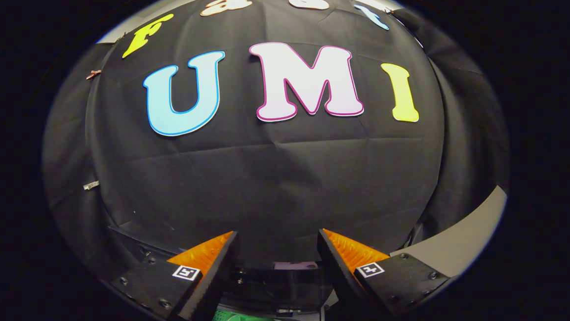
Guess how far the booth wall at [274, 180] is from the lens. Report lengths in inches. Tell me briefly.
The range from the camera to the booth wall at [274, 180] is 19.5 in.
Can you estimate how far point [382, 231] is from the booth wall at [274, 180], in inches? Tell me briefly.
The straight-line distance between the booth wall at [274, 180] and point [382, 231] is 22.3 in.
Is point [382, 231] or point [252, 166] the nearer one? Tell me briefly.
Of point [382, 231] and point [252, 166], the camera is closer to point [252, 166].
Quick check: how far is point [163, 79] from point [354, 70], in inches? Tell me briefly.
The vector from point [163, 79] to point [354, 70] has a length of 26.3 in.
